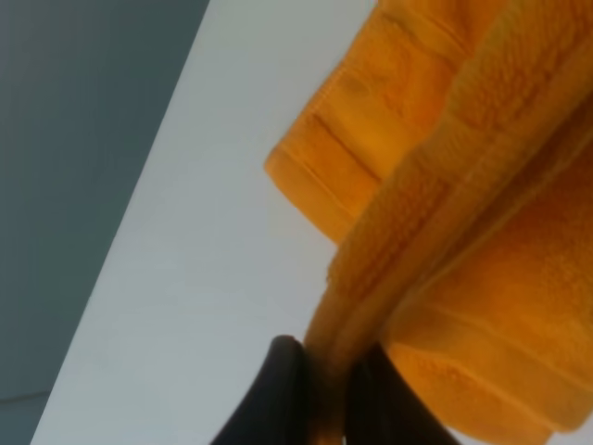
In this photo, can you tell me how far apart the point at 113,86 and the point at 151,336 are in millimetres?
172

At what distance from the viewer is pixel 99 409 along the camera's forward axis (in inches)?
14.14

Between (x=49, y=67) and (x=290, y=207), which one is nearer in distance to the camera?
(x=290, y=207)

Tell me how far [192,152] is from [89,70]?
118 millimetres

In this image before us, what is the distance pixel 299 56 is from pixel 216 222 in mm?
103

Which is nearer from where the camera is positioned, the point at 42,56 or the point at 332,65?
the point at 332,65

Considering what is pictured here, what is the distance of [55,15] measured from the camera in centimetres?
40.5

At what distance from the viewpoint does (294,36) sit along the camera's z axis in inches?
11.95

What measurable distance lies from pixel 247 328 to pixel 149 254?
86 mm

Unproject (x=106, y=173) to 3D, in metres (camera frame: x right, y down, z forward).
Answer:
(-0.135, -0.034, 0.406)

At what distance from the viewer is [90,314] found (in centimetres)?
37.2

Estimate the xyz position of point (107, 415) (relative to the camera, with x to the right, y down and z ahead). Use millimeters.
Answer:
(-117, 122, 355)

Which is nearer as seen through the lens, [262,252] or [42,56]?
[262,252]

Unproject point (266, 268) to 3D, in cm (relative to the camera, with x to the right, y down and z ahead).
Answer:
(-1.5, 2.6, 30.2)

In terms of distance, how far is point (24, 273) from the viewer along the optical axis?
0.468 m

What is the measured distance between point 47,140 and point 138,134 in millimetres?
72

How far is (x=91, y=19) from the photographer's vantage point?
15.38 inches

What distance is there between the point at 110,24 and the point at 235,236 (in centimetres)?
18.2

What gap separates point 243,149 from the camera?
31.6 cm

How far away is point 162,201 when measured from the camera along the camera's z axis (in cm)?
34.5

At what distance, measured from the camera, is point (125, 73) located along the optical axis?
0.385 meters
